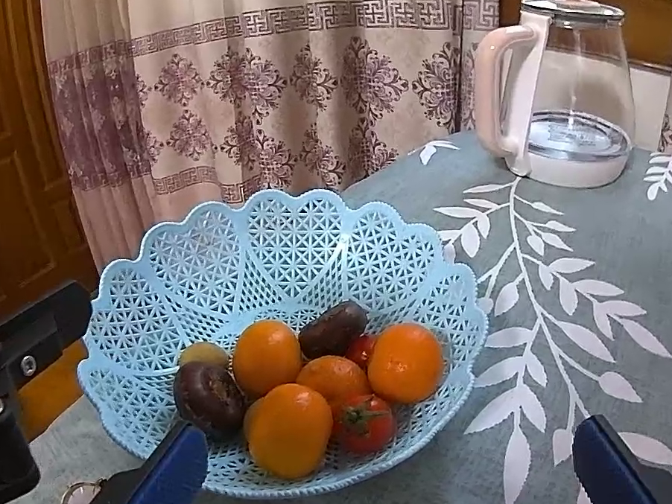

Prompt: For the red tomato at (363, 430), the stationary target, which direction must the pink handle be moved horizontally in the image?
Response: left

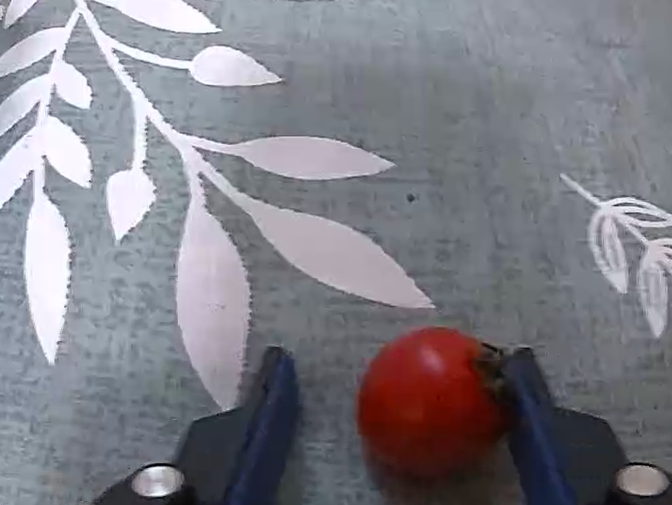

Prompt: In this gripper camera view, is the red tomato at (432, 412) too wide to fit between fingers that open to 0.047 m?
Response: no

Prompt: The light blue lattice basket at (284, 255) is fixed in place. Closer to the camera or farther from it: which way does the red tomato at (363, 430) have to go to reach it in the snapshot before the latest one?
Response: farther

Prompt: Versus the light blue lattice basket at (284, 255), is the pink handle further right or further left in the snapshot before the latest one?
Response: right

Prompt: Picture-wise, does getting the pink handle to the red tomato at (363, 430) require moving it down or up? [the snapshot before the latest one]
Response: down

